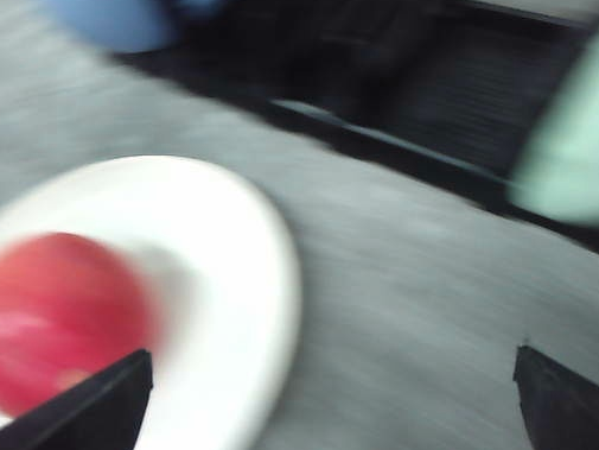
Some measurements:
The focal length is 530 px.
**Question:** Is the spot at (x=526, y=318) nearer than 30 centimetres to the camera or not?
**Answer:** Yes

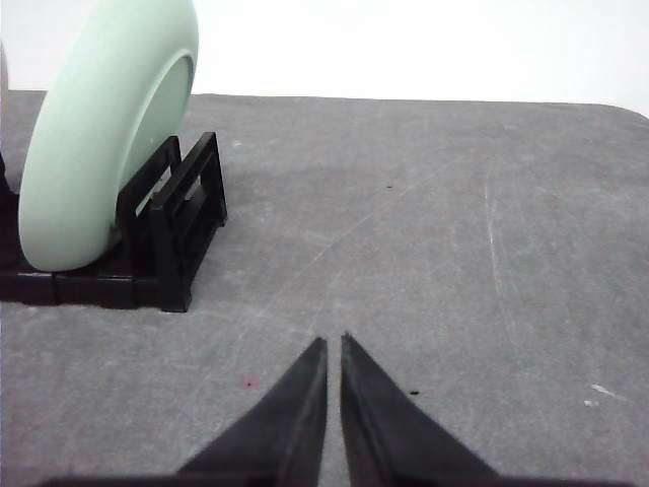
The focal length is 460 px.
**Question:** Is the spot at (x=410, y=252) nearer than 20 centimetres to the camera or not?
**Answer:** No

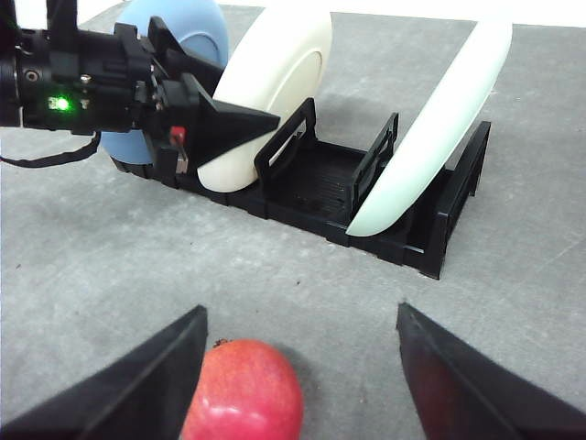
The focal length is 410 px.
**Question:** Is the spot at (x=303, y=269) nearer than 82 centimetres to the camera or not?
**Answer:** Yes

